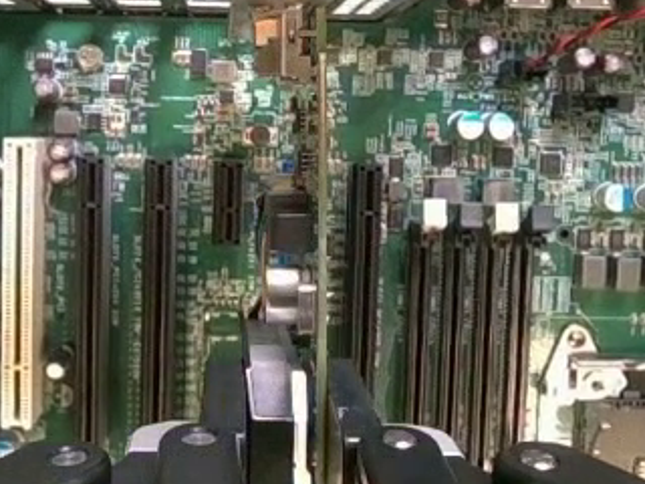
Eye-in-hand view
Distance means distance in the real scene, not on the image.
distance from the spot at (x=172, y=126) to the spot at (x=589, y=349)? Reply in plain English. Measured in 3D, the distance from the spot at (x=172, y=126) to the spot at (x=589, y=349) is 14.6 cm.
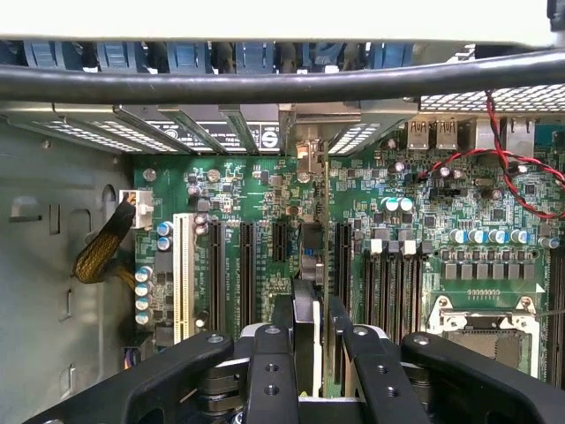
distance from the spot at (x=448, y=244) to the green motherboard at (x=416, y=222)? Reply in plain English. Measured in 3D, the distance from the spot at (x=448, y=244) to the green motherboard at (x=416, y=222) is 2.6 cm.
